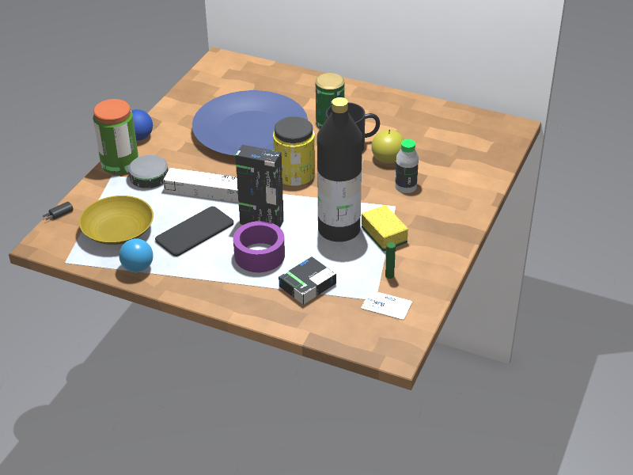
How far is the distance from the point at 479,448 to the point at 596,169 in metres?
1.32

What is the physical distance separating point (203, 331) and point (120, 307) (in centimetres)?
27.5

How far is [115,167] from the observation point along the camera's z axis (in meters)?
2.41

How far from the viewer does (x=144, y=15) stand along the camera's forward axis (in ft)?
15.21

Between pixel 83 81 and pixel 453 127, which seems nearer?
pixel 453 127

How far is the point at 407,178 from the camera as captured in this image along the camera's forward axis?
2351 millimetres

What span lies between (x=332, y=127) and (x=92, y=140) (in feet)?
6.67

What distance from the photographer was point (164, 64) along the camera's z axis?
14.228 ft

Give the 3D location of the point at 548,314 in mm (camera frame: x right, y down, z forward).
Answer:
(684, 227, 3254)

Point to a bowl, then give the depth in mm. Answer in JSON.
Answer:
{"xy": [116, 219], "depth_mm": 2309}

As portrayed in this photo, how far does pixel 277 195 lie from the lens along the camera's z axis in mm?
2225

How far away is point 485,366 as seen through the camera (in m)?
3.10

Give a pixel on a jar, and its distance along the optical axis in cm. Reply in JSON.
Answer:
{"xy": [115, 135], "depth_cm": 236.1}

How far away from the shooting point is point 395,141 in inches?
95.02

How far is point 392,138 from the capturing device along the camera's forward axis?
2415 millimetres

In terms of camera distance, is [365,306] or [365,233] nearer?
[365,306]

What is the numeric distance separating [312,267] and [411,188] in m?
0.35

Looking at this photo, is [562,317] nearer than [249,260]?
No

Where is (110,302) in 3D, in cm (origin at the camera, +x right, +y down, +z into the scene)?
(-61.8, 19.3, 331.1)
